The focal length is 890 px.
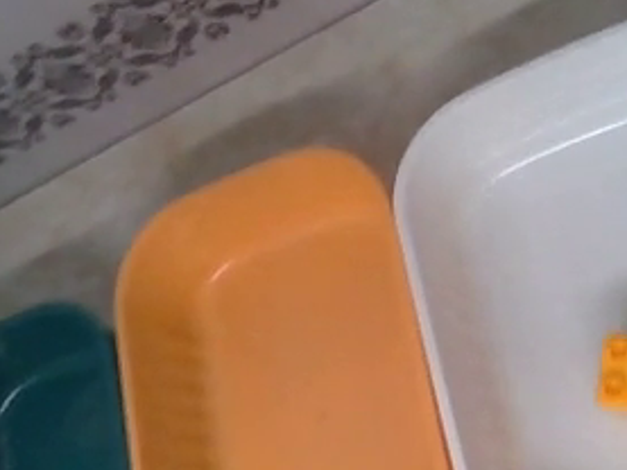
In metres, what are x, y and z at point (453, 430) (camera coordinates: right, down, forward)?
(0.060, 0.083, 0.371)

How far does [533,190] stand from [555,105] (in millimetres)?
45

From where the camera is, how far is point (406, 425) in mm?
447

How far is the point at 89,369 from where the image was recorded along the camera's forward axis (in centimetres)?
55.7

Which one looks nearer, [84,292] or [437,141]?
[437,141]

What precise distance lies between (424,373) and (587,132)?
0.488 feet

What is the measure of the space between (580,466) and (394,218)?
5.65 inches

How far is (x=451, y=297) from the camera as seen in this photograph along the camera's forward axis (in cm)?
42.0

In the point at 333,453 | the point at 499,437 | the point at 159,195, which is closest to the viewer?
the point at 499,437

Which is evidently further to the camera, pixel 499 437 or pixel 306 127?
pixel 306 127

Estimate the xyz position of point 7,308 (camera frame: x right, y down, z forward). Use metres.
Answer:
(-0.211, 0.051, 0.613)

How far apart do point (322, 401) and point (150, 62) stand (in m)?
0.23

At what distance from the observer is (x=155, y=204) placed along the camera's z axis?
0.57 m

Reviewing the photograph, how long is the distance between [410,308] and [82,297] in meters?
0.27

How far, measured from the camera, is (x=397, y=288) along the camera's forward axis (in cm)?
47.2

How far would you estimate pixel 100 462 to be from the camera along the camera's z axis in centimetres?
53.5

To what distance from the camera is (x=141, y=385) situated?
46.5 centimetres

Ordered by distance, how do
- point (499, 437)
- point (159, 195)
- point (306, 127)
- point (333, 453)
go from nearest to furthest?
1. point (499, 437)
2. point (333, 453)
3. point (306, 127)
4. point (159, 195)

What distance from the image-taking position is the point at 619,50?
15.67 inches

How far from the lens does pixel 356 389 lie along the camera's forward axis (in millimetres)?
466

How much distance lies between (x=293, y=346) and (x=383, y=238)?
7.8cm

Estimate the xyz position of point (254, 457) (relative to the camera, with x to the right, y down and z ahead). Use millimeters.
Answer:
(-33, 124, 484)

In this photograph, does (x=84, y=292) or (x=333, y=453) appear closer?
(x=333, y=453)
